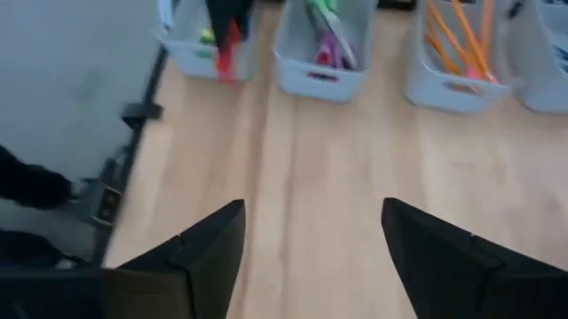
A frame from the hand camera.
Input: How far back from the lens is the spot at pixel (487,144)?
Output: around 43.0 centimetres
Input: depth of the spot at pixel (249,283)
Output: around 35.4 centimetres
Input: how far is it the spot at pixel (319,206) to the spot at pixel (177,252)
Output: around 33.7 centimetres
Input: Estimate the distance between the camera and the spot at pixel (216,120).
Output: around 44.3 centimetres
Input: Give the depth of the spot at pixel (495,259) relative to the camera.
Output: around 6.1 centimetres
